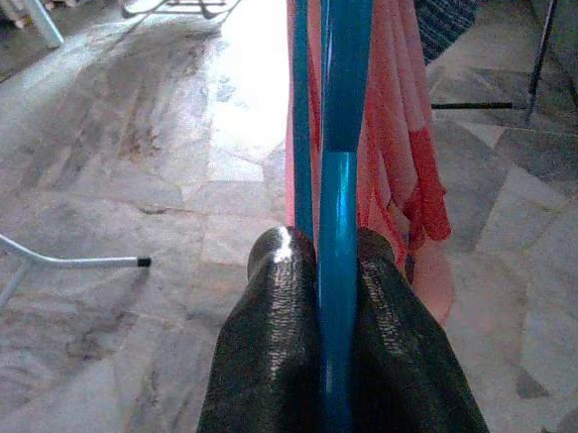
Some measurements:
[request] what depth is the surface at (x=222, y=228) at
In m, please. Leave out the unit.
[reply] 1.01
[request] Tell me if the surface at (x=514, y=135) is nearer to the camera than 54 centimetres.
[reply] no
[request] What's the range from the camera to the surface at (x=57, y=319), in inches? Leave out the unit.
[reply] 36
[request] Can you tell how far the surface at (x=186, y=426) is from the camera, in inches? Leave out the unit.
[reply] 29
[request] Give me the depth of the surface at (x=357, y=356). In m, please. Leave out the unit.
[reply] 0.06
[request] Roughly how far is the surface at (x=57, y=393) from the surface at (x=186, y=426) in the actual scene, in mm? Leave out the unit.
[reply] 289
